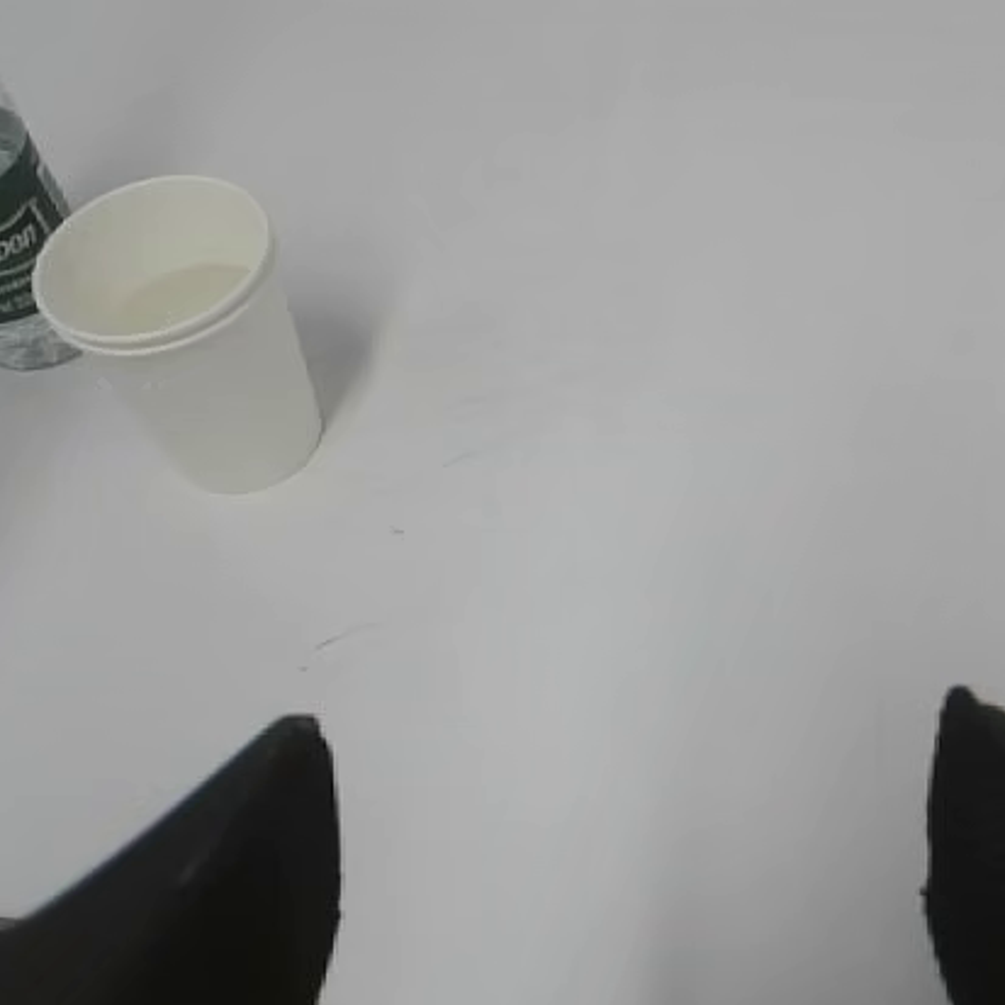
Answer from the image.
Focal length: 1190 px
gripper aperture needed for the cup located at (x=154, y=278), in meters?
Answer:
around 0.063 m
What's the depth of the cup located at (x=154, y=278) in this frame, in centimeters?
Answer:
around 39.5 cm
